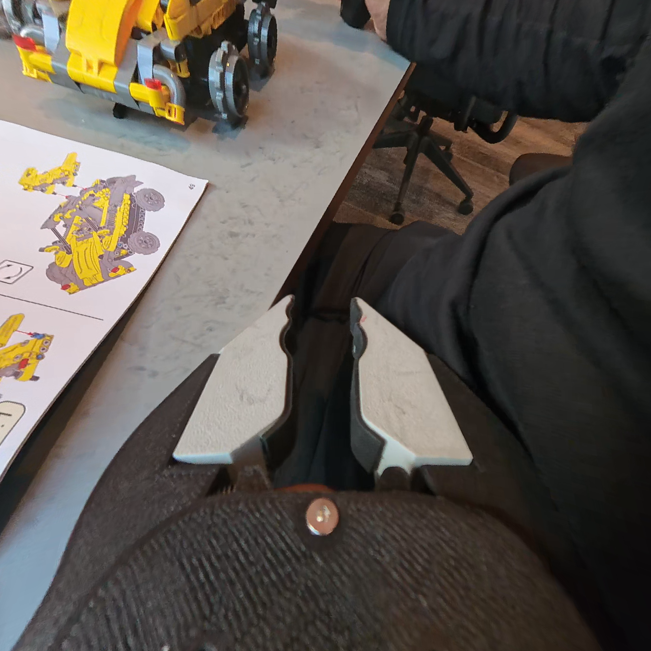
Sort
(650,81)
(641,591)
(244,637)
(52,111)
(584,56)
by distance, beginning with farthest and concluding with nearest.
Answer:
(584,56) > (52,111) > (650,81) > (641,591) > (244,637)

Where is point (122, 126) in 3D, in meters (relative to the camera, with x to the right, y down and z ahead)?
(-0.127, -0.125, 0.171)

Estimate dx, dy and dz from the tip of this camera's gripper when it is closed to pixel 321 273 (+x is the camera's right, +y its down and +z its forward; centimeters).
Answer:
(-0.4, -4.6, 16.8)

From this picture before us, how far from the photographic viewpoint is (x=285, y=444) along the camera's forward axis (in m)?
0.074

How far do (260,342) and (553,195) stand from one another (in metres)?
0.150

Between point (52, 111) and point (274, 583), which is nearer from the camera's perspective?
point (274, 583)

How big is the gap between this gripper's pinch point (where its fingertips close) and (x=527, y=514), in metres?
0.118

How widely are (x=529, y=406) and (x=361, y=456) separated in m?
0.055

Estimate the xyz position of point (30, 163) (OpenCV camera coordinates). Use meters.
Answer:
(-0.154, -0.085, 0.143)

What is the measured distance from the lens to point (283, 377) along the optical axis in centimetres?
8.3

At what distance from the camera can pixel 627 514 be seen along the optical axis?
0.065 meters

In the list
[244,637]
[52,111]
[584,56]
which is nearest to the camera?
[244,637]

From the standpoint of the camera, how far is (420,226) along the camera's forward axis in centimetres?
34.7

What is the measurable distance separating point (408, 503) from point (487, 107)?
121.5 cm

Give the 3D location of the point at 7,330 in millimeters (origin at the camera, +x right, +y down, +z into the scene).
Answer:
(-116, 2, 100)

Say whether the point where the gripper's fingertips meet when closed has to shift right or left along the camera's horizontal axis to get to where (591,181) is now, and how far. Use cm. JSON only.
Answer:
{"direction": "right", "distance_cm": 9.8}

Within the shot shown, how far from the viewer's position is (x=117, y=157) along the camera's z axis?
0.504 feet

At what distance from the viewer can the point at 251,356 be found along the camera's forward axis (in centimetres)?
9.3

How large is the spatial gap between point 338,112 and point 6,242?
0.768ft

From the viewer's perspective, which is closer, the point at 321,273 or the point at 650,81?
the point at 650,81

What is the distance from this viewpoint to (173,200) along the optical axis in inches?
5.93

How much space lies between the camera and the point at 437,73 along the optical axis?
12.72 inches

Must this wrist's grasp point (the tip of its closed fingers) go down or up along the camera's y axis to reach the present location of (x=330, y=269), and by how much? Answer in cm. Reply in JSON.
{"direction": "up", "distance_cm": 5.1}

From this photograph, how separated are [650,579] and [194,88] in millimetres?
294

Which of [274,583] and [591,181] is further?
[591,181]

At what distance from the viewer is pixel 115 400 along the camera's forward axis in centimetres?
10.5

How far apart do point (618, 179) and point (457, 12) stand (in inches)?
13.25
